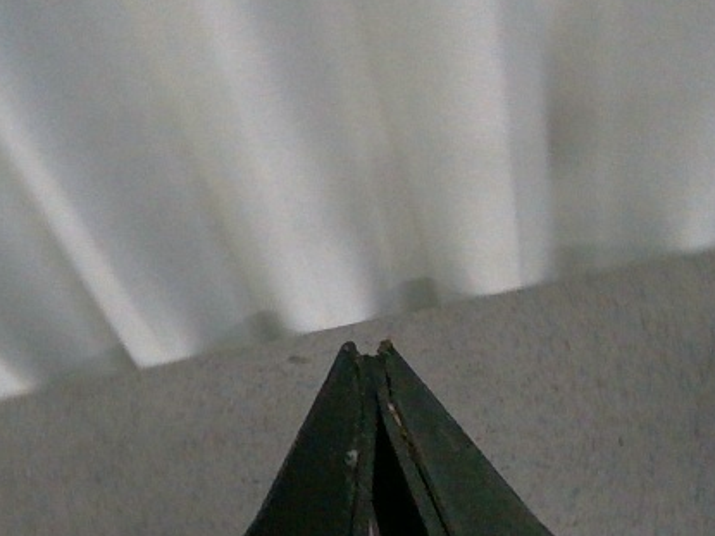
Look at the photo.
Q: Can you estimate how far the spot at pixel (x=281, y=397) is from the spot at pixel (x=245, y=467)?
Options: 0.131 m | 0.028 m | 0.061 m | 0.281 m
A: 0.061 m
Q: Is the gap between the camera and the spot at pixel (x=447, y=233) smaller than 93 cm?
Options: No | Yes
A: Yes
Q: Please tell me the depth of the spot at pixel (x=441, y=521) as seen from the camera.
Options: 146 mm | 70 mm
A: 70 mm
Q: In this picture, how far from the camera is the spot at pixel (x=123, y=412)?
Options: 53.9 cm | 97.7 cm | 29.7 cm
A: 53.9 cm
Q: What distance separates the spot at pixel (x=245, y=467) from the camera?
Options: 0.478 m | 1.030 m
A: 0.478 m
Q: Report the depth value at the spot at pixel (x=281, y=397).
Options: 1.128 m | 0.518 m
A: 0.518 m
